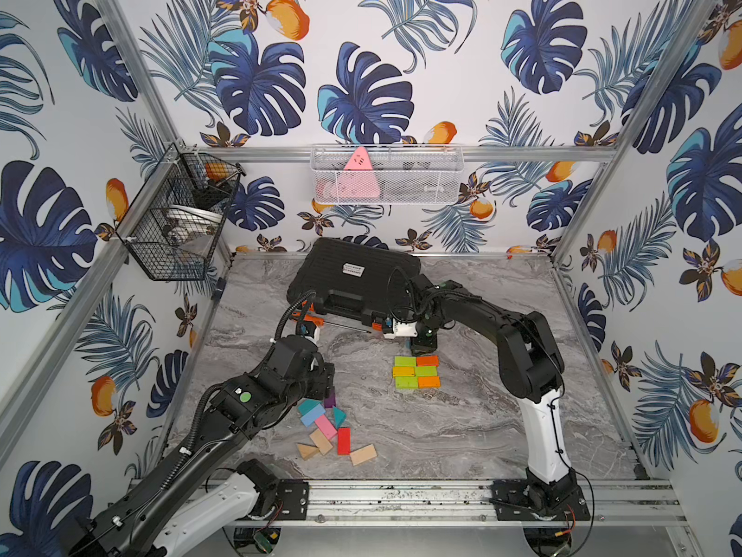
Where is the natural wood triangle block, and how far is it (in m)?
(306, 450), 0.811 m
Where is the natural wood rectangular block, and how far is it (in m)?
(358, 456), 0.815 m
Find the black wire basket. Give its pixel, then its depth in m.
(174, 229), 0.847 m
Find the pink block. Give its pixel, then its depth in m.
(326, 426), 0.857 m
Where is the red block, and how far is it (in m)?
(344, 433), 0.848 m
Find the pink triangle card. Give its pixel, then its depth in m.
(358, 174), 0.940 m
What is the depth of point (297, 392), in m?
0.60
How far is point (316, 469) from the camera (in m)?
0.81
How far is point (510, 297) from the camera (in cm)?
112.9
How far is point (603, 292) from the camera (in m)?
1.01
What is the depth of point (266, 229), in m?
1.20
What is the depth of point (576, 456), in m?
0.82
